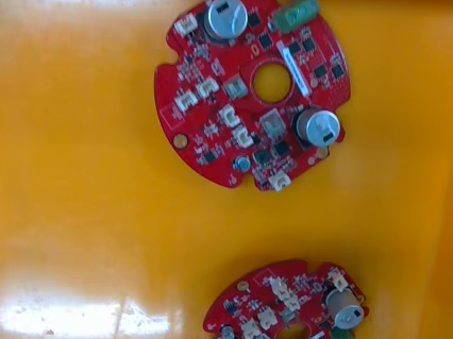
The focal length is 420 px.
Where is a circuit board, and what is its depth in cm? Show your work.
Location: (212, 108)
Edges: (198, 3), (303, 171)
Apparent span = √((303 − 198)² + (171 − 3)²) = 198 px
Real span ≈ 9.0 cm
Distance from the camera = focal length × real span ÷ apparent span = 420 × 9.0 ÷ 198 = 19.1 cm
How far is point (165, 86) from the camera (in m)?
0.182
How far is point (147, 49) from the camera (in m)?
0.189
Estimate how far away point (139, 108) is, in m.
0.197
